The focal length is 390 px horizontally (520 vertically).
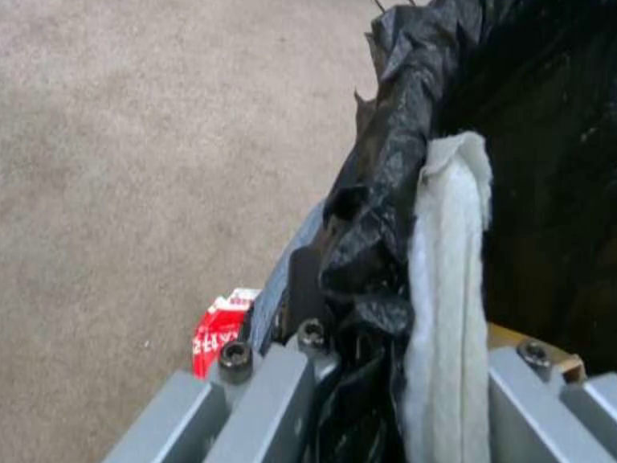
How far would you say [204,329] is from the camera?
1.669ft

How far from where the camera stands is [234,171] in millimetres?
733

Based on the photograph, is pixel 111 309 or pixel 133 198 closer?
pixel 111 309

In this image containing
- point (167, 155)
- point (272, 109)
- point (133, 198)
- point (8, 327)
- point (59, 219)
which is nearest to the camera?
point (8, 327)

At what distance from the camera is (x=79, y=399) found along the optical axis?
452mm

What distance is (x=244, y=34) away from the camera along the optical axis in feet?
3.299

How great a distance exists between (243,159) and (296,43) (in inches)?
16.94

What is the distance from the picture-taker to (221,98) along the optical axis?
836mm

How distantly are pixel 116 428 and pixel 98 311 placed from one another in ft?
0.402

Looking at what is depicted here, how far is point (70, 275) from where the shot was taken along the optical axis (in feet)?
1.722

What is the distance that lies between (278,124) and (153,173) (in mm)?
288

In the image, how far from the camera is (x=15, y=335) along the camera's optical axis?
46.6cm

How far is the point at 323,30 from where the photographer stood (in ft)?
3.841

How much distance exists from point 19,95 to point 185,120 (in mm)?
260

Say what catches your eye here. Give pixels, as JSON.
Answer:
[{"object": "red-white wrapper", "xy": [217, 342]}, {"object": "black bag", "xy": [578, 115]}, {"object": "white tissue strip", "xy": [450, 317]}]

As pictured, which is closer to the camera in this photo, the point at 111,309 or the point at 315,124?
the point at 111,309

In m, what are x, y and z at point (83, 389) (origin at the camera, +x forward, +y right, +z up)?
(0.459, -0.260, -0.137)

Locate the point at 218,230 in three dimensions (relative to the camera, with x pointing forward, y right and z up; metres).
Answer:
(0.648, -0.147, 0.002)
